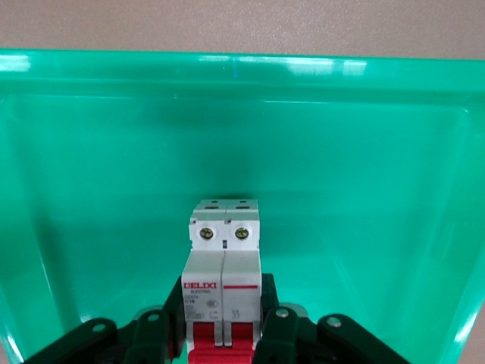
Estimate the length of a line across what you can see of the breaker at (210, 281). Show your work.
Real size ≈ 3.6 cm
Opposite edges: (181, 282), (261, 280)
Apparent size = sqrt((261 - 181)^2 + (282 - 280)^2) = 80 px
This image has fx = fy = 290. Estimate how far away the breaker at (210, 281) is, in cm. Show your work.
Depth = focal length * real size / apparent size = 290 * 3.6 / 80 = 13.1 cm
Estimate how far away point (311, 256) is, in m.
0.212
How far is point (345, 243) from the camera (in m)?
0.207
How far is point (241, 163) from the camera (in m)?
0.185
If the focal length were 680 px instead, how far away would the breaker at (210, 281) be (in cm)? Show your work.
Depth = focal length * real size / apparent size = 680 * 3.6 / 80 = 30.6 cm
